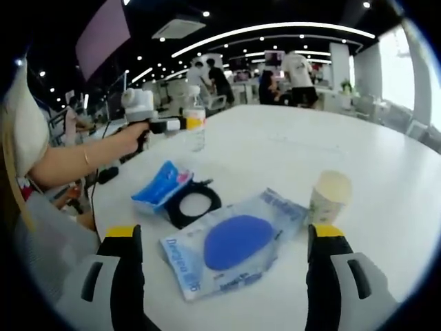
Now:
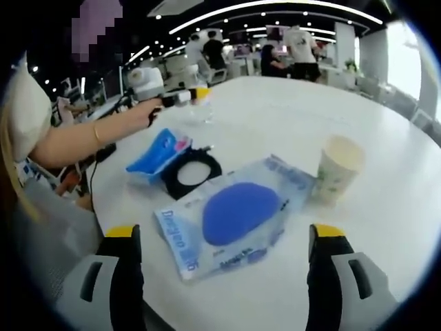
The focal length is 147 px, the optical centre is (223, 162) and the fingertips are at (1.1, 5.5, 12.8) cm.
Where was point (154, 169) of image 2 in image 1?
[159, 200]
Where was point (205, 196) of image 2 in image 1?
[206, 227]
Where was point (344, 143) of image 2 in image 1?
[334, 178]
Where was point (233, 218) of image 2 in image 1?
[231, 246]
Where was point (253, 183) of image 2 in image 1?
[250, 215]
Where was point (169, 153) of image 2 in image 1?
[172, 185]
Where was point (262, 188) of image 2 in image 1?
[258, 220]
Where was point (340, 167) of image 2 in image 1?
[329, 201]
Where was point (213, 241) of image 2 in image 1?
[213, 267]
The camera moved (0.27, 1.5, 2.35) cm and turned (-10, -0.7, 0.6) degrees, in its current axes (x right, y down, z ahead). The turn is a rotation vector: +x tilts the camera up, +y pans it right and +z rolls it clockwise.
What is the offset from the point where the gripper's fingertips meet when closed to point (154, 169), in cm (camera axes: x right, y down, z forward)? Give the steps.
Same point in image 1: (159, 200)
Lens distortion: small
Without the rotation = (159, 200) rotated by (10, 0.7, -0.6) degrees = (163, 174)
Disparity in x = 163 - 154 = 9 px, too small to triangulate
Depth ≈ 24.9 cm
Right of the camera ≈ -12.7 cm
Down from the camera ≈ 1.2 cm
Offset = (right, down, depth) - fingertips = (-12.7, 1.2, 24.9) - (1.1, 5.5, 12.8) = (-13.8, -4.3, 12.1) cm
Is that point where the fingertips would close? no
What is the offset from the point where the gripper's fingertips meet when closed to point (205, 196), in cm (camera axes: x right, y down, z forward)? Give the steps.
Same point in image 1: (206, 227)
Lens distortion: small
Without the rotation = (206, 227) rotated by (10, 0.7, -0.6) degrees = (209, 198)
Disparity in x = 209 - 205 = 4 px, too small to triangulate
Depth ≈ 20.9 cm
Right of the camera ≈ -2.6 cm
Down from the camera ≈ 5.0 cm
Offset = (right, down, depth) - fingertips = (-2.6, 5.0, 20.9) - (1.1, 5.5, 12.8) = (-3.7, -0.5, 8.1) cm
Is that point where the fingertips would close? no
